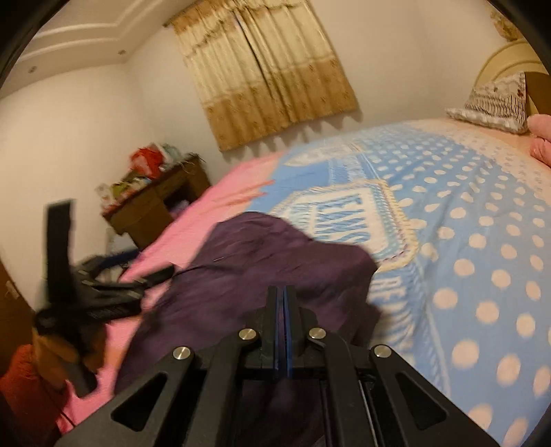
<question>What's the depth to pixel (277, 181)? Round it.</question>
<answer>70 centimetres</answer>
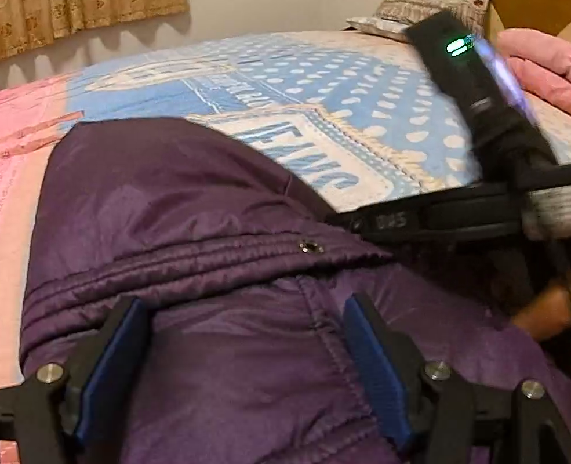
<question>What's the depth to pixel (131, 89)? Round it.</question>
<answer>62 centimetres</answer>
